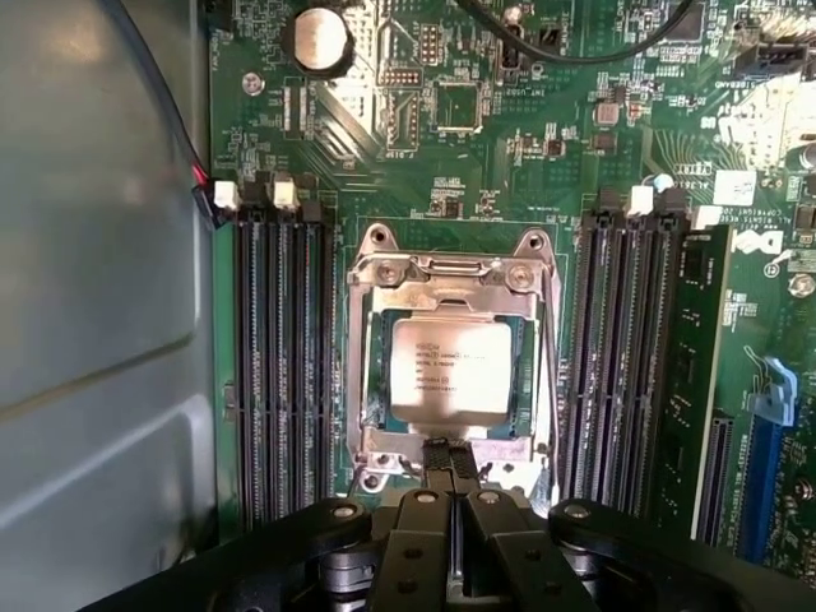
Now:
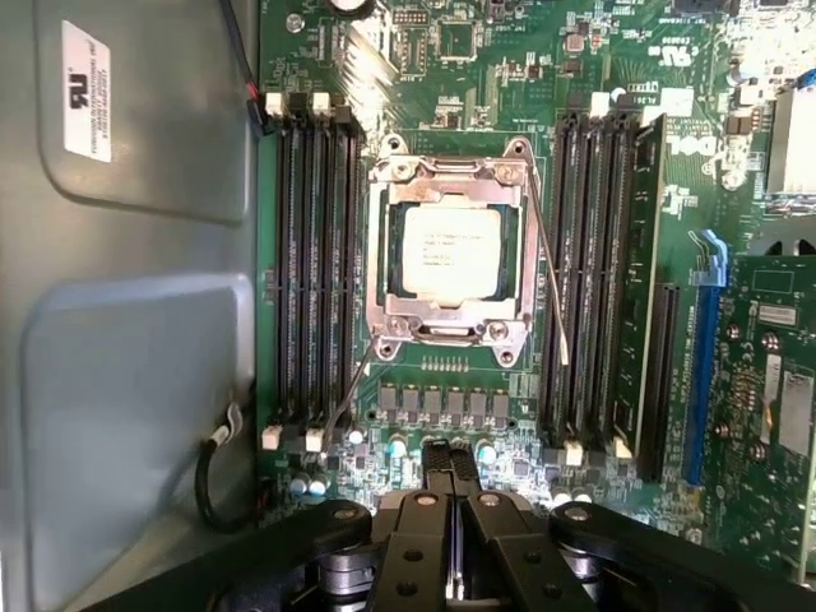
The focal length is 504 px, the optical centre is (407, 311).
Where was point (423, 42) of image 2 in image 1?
[415, 109]
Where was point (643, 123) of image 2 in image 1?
[696, 225]
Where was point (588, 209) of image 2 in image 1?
[620, 320]
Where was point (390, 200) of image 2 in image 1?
[375, 307]
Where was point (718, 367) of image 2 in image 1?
[780, 523]
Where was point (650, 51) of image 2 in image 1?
[703, 123]
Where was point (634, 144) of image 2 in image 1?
[681, 245]
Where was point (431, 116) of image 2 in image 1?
[426, 202]
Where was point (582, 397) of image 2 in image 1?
hidden
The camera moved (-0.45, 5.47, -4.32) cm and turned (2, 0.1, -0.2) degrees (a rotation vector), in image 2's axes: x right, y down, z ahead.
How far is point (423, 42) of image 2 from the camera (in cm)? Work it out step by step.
Match in image 1: (415, 109)
Lens distortion: small
Corrected for the turn = (415, 109) rotated by (-2, -0.1, 0.2) degrees = (415, 129)
Parallax in y = 129 - 42 = 87 px
Pixels from centre = 129 - 311 = -182 px
Depth = (focal length * move down - pixels from centre * move ahead) / parallax = (504 * 5.47 - (-182) * (-4.32)) / 87 = (2756.88 - 786.24) / 87 = 1970.64 / 87 = 22.7 cm
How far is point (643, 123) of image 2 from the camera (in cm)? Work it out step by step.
Match in image 1: (696, 225)
Lens distortion: small
Corrected for the turn = (696, 225) rotated by (-2, -0.1, 0.2) degrees = (694, 244)
Parallax in y = 244 - 123 = 121 px
Pixels from centre = 244 - 311 = -67 px
Depth = (focal length * move down - pixels from centre * move ahead) / parallax = (504 * 5.47 - (-67) * (-4.32)) / 121 = (2756.88 - 289.44) / 121 = 2467.44 / 121 = 20.4 cm
